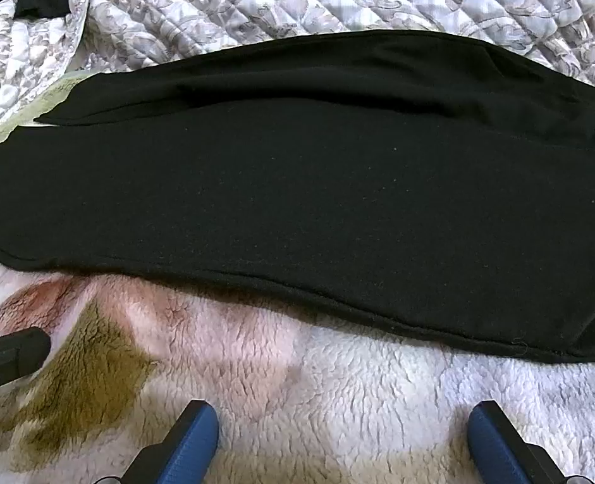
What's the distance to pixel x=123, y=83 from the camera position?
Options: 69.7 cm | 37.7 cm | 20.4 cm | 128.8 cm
37.7 cm
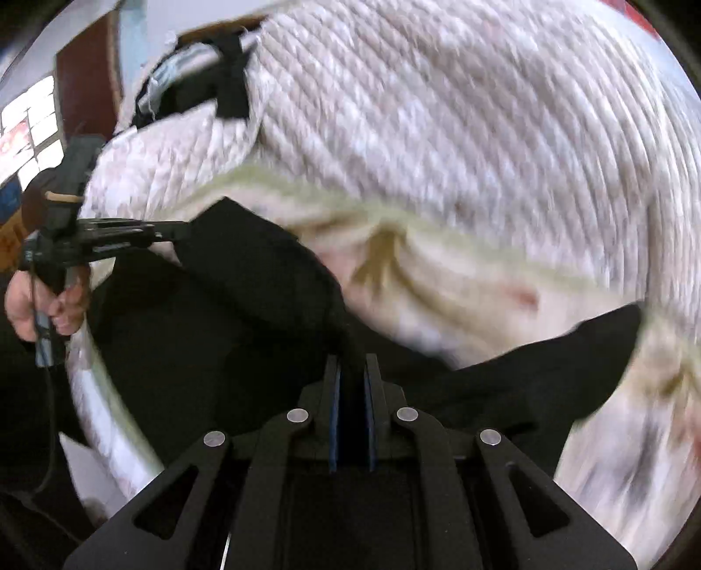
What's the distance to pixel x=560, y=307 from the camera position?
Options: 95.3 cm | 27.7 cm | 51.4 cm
27.7 cm
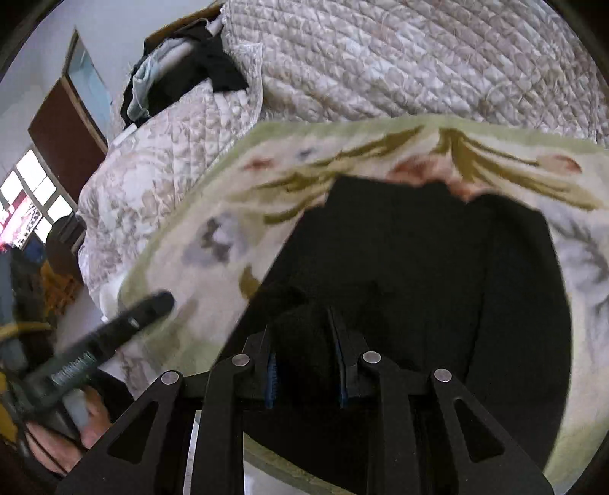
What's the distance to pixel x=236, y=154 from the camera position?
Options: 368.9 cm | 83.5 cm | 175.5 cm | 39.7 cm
39.7 cm
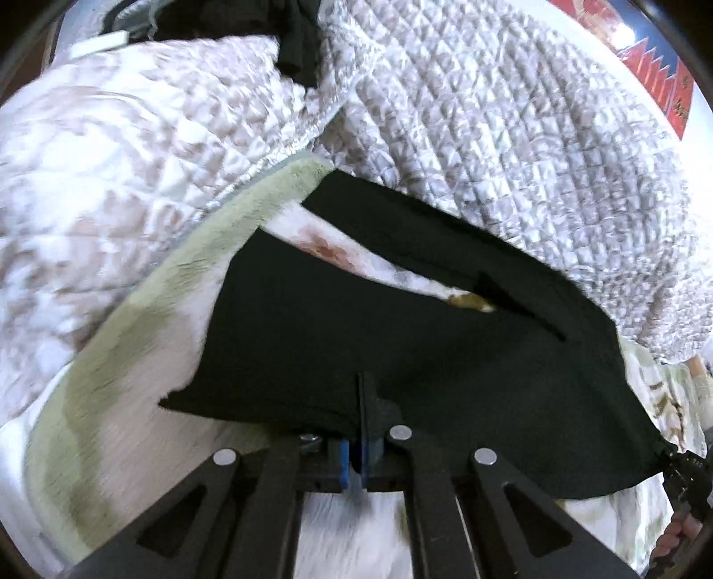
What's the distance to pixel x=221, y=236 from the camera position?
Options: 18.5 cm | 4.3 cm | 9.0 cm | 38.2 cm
18.5 cm
